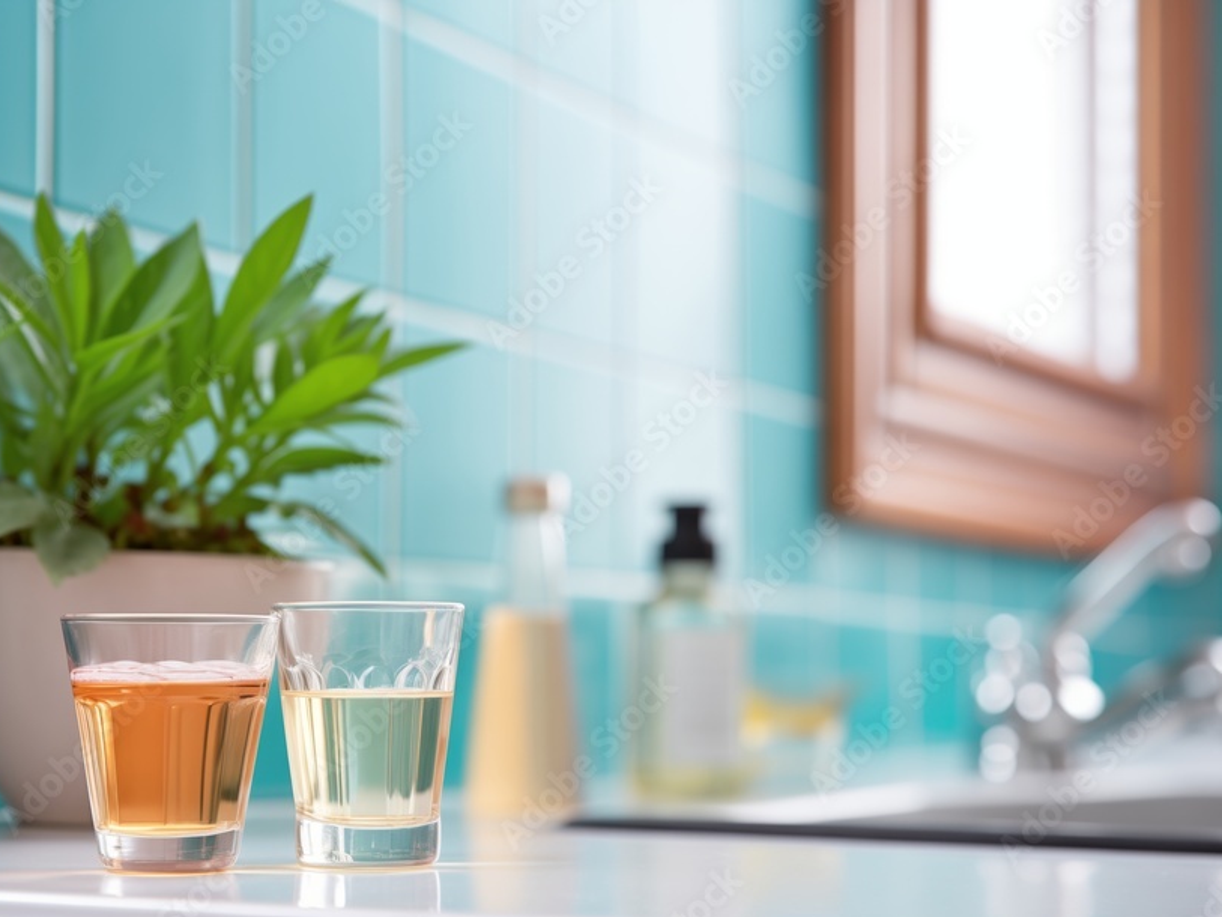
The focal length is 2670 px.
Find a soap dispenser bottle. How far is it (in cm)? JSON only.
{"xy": [526, 669], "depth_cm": 132.0}
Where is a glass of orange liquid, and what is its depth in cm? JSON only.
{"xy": [169, 732], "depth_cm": 91.1}
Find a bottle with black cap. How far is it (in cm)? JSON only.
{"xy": [690, 675], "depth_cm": 143.6}
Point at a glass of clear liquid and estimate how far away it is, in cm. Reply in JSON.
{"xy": [369, 726], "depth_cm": 92.3}
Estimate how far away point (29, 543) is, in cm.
103.7
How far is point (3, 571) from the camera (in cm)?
102.5
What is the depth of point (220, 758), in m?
0.919
